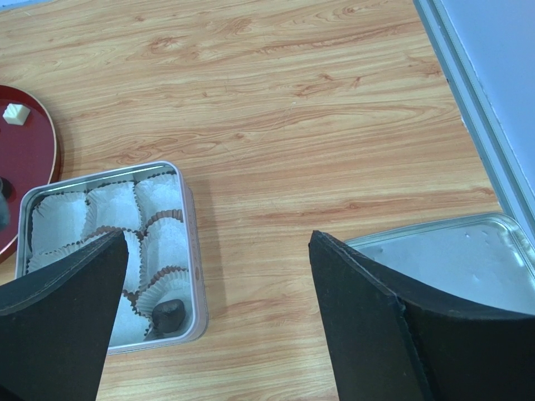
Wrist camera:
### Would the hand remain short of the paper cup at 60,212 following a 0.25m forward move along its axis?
No.

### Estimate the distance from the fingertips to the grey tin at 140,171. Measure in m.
The grey tin at 140,171 is 0.273m away.

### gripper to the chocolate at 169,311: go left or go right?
Left.

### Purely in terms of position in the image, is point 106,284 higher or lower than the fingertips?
In the image, point 106,284 appears lower than the fingertips.

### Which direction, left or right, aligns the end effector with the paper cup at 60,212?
I'm going with left.

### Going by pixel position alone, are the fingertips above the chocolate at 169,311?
Yes.

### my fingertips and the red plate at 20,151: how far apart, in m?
Around 0.445m, I'd say.

